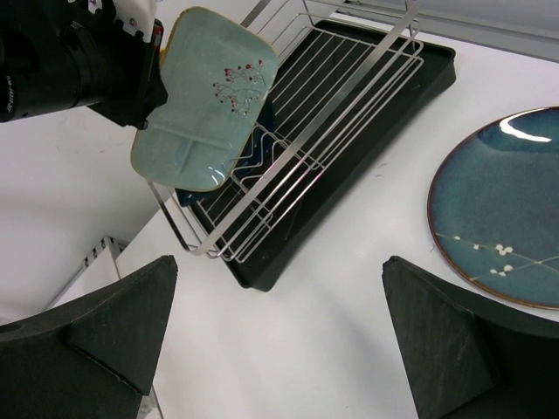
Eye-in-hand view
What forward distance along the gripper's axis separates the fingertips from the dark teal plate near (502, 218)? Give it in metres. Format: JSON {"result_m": 0.145}
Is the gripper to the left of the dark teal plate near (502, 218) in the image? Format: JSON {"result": true}
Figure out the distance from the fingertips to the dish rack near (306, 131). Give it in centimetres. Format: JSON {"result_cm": 25.9}
